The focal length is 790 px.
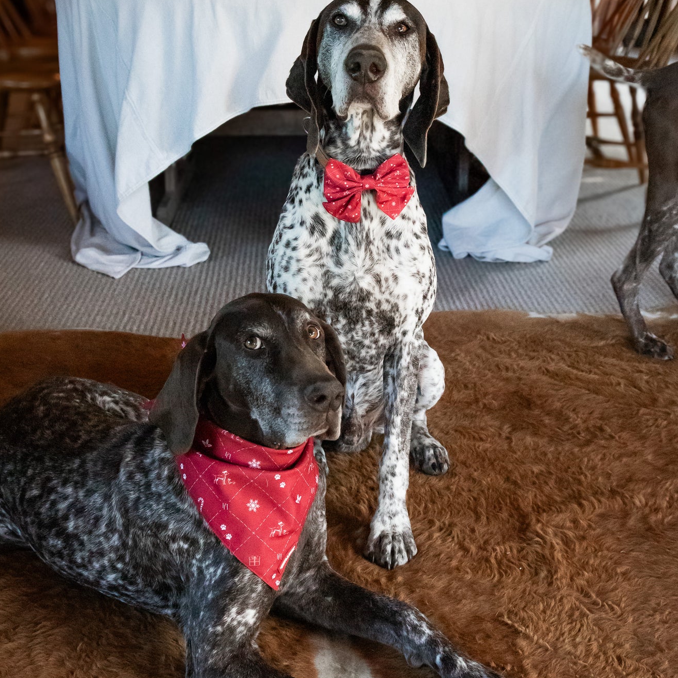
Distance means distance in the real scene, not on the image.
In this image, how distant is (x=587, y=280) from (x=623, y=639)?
215 cm

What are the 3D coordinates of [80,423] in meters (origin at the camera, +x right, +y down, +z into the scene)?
(-0.61, 0.20, 1.86)

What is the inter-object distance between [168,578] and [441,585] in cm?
66

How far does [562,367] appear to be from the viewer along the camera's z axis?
9.27 ft

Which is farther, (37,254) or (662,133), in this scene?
(37,254)

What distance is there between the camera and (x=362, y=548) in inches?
80.0

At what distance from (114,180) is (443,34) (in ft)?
5.00

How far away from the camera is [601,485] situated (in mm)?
2237

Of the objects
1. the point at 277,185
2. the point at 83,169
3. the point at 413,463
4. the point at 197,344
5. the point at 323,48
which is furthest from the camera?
the point at 277,185

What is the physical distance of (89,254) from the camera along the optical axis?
3.66 meters

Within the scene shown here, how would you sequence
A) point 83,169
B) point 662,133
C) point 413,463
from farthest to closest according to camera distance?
point 83,169, point 662,133, point 413,463

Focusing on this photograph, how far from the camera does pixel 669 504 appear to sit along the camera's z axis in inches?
84.6

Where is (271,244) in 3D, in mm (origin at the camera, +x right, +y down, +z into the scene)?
(-180, -253, 2119)

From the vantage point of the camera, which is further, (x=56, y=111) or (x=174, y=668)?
(x=56, y=111)

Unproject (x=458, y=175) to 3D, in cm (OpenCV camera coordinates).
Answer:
(61, -83, 403)

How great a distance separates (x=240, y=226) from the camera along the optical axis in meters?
4.16

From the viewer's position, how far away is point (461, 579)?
1.91m

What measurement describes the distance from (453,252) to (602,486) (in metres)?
1.80

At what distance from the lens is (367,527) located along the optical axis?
211 cm

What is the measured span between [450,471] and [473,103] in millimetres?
1761

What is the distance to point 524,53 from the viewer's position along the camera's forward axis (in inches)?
133

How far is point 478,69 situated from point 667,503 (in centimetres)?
199

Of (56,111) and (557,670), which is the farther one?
(56,111)
